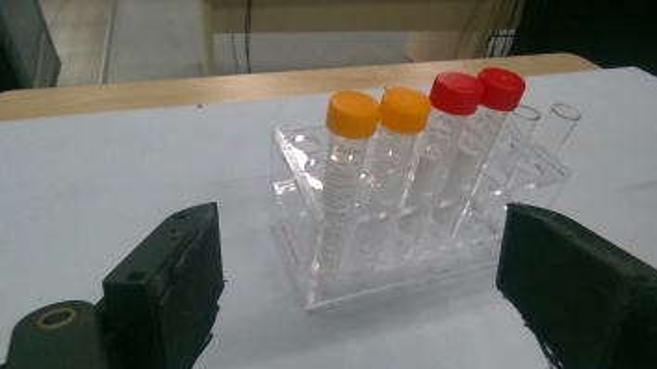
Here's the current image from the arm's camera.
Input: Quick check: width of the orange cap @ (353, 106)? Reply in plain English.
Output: 20 millimeters or so.
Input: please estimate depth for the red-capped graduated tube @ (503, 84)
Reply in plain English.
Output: I'd say 172 millimeters.
